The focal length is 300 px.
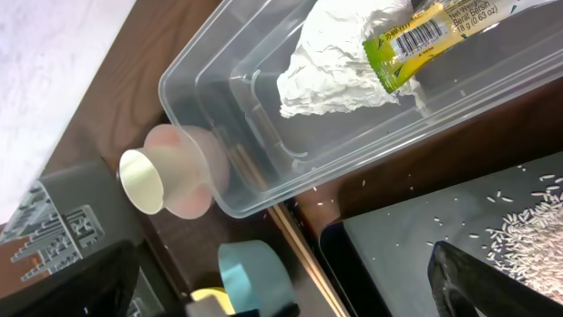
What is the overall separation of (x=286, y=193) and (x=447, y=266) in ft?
0.509

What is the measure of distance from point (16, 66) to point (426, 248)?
0.524m

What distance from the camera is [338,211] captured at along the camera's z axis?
31.0 cm

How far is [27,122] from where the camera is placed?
49.3 centimetres

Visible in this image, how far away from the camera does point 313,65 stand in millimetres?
250

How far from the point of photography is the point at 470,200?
0.240 metres

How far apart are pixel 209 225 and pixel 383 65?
1.053 ft

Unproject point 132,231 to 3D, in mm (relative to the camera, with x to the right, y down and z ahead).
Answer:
(-263, 130, 518)

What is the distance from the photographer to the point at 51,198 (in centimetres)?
45.7

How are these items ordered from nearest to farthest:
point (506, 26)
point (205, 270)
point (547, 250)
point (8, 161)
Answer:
point (506, 26)
point (547, 250)
point (205, 270)
point (8, 161)

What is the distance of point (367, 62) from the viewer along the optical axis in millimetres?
231

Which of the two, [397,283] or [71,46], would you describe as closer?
[397,283]

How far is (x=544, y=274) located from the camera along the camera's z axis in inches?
8.88

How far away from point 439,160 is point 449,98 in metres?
0.053

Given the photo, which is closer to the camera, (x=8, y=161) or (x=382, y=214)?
(x=382, y=214)

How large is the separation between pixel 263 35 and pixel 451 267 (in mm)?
249

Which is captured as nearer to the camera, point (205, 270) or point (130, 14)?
point (130, 14)

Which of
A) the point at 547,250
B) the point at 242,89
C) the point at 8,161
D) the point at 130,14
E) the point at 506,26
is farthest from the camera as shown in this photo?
the point at 8,161

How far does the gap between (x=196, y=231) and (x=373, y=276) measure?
26.3 cm

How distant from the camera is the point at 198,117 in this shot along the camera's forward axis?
26.0 centimetres

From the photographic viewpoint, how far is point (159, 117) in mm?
416

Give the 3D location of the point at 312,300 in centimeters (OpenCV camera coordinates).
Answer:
(3.8, 17.2, 35.8)

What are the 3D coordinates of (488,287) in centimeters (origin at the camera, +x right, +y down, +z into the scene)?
(4.9, 3.1, 7.0)
